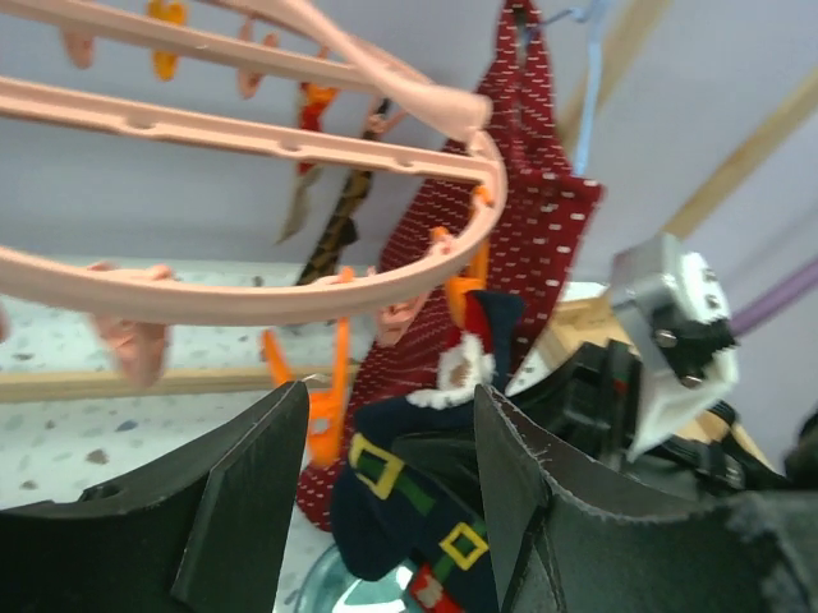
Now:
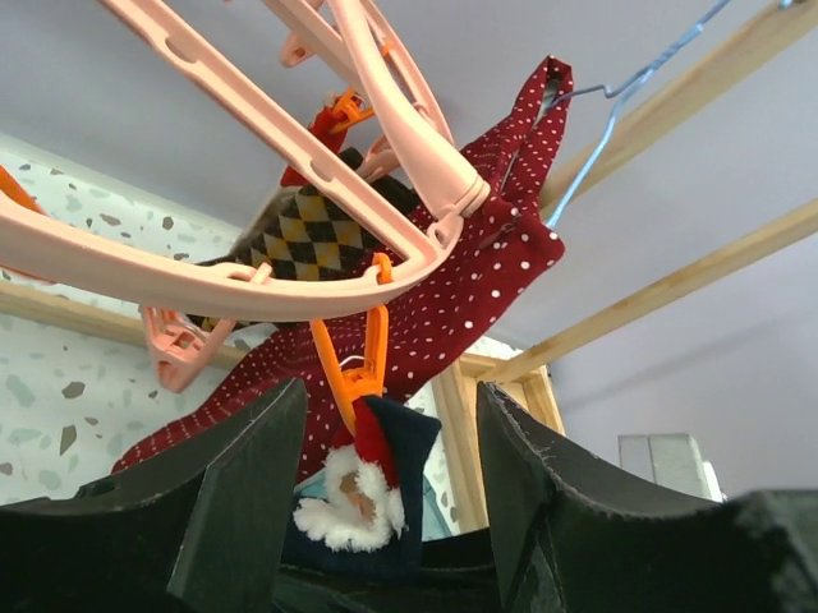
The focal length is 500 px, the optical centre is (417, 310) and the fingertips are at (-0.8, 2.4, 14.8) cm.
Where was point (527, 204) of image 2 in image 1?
[551, 151]
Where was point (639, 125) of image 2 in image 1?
[625, 34]
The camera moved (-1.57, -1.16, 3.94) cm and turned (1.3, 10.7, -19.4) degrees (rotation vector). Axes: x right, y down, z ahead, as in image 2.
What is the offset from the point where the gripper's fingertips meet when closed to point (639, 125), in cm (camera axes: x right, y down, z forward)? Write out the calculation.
Same point in image 1: (625, 34)
Lens distortion: small
Corrected for the turn = (625, 34) rotated by (-1.3, -10.7, 19.4) degrees = (592, 130)
Disparity in x = 592 - 639 = -47 px
Pixels from centre = 592 - 417 = 175 px
Depth = (focal length * move right - pixels from centre * move ahead) / disparity = (500 * (-1.57) - 175 * 3.94) / (-47) = (-785 - 689.5) / (-47) = -1474.5 / (-47) = 31.4 cm
Right of the camera ~ 14.2 cm
Down from the camera ~ -11.8 cm
Offset = (right, down, depth) - fingertips = (14.2, -11.8, 31.4) - (-0.8, 2.4, 14.8) = (15.0, -14.2, 16.6) cm
Is that point where the fingertips would close? no
